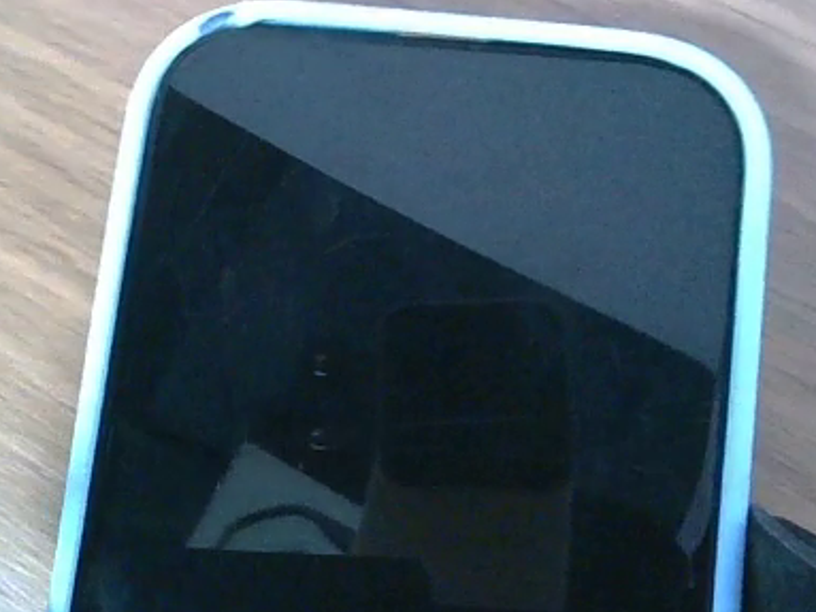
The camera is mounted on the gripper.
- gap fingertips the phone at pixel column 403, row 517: 1.2 cm
